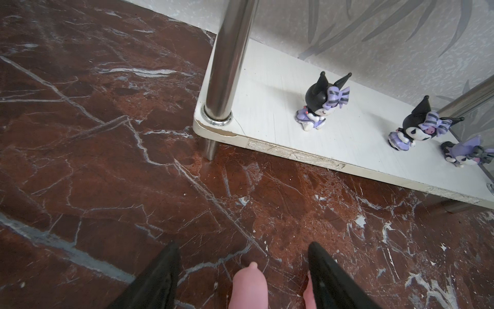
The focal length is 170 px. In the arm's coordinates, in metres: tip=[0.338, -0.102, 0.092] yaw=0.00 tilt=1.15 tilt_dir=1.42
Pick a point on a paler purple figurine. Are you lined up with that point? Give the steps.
Paler purple figurine: at (325, 95)
Where the gripper would land if lowered vertically: (214, 271)
Gap right in the image: about 0.072 m
Gap up in the image: about 0.126 m
Image right, in the arm's axes = (cos(yaw), sin(yaw)) = (cos(0.00), sin(0.00)) = (1.000, 0.000)
Image up, in the arm's axes = (-sin(yaw), cos(yaw)) = (0.000, 1.000)
Move = gap right * image right + gap up * image up = 0.072 * (1.000, 0.000) + 0.126 * (0.000, 1.000) = (0.072, 0.126) m
Target = tip + move = (0.338, -0.102) + (0.072, 0.126) = (0.410, 0.024) m
Distance to move = sqrt(0.072^2 + 0.126^2) = 0.145 m
Lined up (within 0.02 m)? 0.145 >= 0.02, so no
